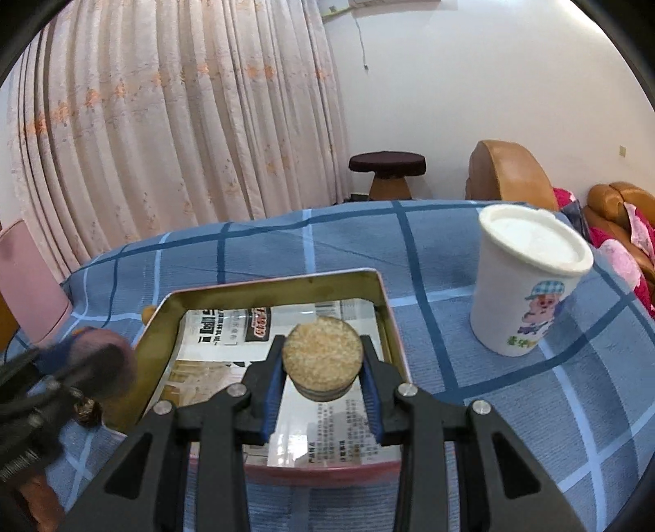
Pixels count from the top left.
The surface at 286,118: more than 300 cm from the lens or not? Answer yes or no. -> no
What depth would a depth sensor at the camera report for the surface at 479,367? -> ~16 cm
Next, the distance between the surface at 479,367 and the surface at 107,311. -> ~47 cm
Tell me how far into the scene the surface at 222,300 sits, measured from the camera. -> ~23 cm
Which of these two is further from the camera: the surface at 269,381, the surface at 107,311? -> the surface at 107,311
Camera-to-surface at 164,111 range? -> ~81 cm
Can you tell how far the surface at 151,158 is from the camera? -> ~89 cm
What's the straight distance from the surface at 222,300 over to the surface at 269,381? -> ~16 cm
